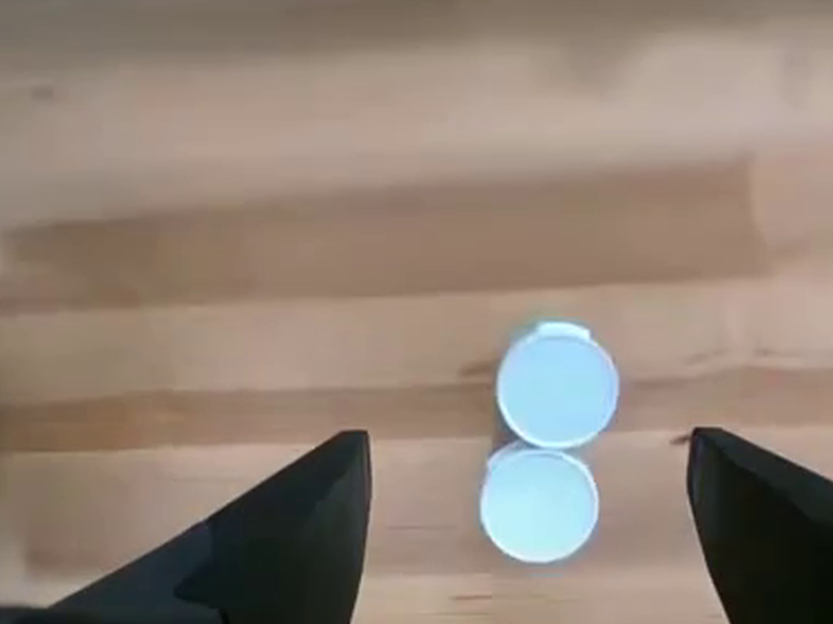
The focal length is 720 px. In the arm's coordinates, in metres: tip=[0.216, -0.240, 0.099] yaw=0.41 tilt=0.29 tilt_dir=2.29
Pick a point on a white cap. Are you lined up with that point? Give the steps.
White cap: pixel (557, 379)
Going straight down, the gripper lands at: (537, 399)
Gap right in the image ≈ 0.004 m
Gap up in the image ≈ 0.004 m
Image right, in the arm's axes = (cos(yaw), sin(yaw)) = (cos(0.41), sin(0.41)) = (0.917, 0.399)
Image up, in the arm's axes = (-sin(yaw), cos(yaw)) = (-0.399, 0.917)
Move = gap right × image right + gap up × image up = 0.004 × (0.917, 0.399) + 0.004 × (-0.399, 0.917) = (0.002, 0.005) m
New position = tip + move = (0.216, -0.240) + (0.002, 0.005) = (0.218, -0.235) m
Distance to move = √(0.002² + 0.005²) = 0.005 m
Lined up (within 0.02 m)? 0.005 < 0.02, so yes
